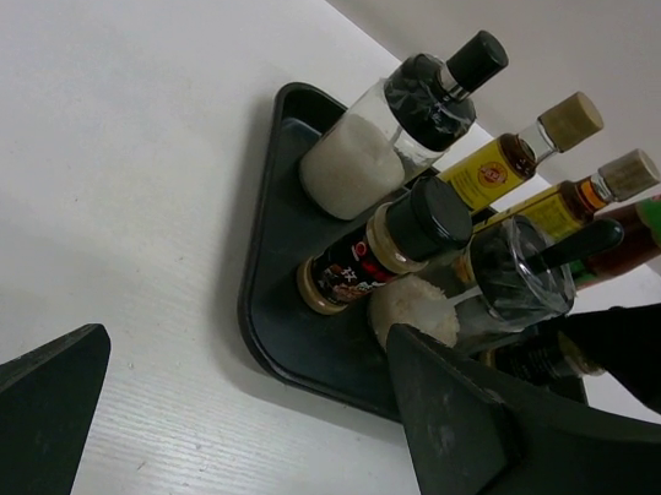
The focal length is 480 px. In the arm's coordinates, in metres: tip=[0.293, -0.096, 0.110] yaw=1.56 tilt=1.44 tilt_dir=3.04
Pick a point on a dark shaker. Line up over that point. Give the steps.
Dark shaker: pixel (380, 253)
Where the gripper would land: (131, 408)
Error right in the image ≈ 0.099 m
Error up in the image ≈ 0.081 m
Image right, in the arm's axes = (cos(yaw), sin(yaw)) = (cos(1.56), sin(1.56)) = (0.011, 1.000)
Image up, in the arm's axes = (-sin(yaw), cos(yaw)) = (-1.000, 0.011)
Move = error right × image right + error up × image up = 0.099 × (0.011, 1.000) + 0.081 × (-1.000, 0.011) = (-0.080, 0.100) m
Goal = tip + move = (0.293, -0.096) + (-0.080, 0.100) = (0.213, 0.004) m
Distance to move = √((-0.080)² + 0.100²) = 0.128 m
Lined up before moving (within 0.02 m)? 0.128 ≥ 0.02, so no
